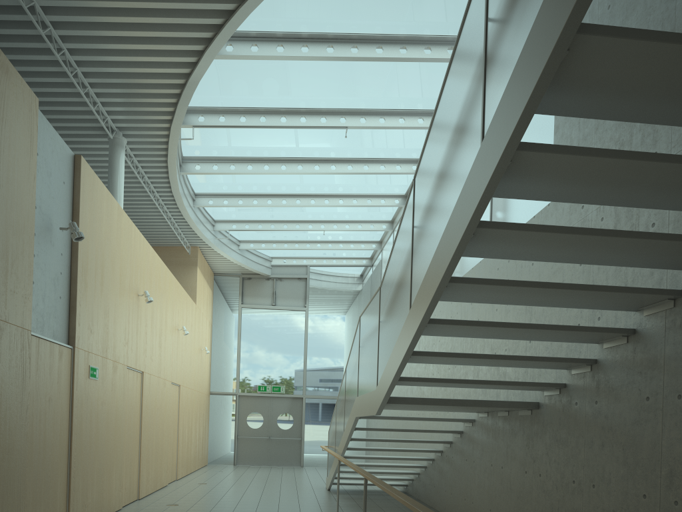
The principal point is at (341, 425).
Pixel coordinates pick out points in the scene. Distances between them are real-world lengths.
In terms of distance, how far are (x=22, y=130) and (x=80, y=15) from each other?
1.72 m

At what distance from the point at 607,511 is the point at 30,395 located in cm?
498

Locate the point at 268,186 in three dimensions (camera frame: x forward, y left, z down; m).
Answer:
(11.36, 1.45, -4.80)

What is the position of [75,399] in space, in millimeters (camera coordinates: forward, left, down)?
(6145, 2882, -281)

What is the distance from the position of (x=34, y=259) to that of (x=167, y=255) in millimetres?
9000

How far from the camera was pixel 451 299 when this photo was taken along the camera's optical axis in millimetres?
3769

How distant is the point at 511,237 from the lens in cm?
298

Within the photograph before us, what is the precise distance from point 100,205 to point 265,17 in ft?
9.33

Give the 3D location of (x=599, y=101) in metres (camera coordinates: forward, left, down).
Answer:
(2.27, -1.03, -1.30)

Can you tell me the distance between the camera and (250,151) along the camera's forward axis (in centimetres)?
974

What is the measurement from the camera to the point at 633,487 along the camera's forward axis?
3928mm

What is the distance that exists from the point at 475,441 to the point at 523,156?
16.7ft

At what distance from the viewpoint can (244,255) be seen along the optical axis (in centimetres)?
1548

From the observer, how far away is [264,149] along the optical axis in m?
9.68

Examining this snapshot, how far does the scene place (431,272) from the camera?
342 cm

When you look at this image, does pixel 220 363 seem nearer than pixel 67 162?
No

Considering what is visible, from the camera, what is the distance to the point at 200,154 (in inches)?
386

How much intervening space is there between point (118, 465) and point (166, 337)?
353 centimetres

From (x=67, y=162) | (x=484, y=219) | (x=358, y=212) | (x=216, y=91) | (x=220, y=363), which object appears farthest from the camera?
(x=220, y=363)

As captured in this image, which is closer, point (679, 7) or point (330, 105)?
point (679, 7)

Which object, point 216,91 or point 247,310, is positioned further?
point 247,310

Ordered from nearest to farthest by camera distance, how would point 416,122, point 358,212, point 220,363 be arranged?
point 416,122
point 358,212
point 220,363

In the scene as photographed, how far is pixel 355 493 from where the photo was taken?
1091cm
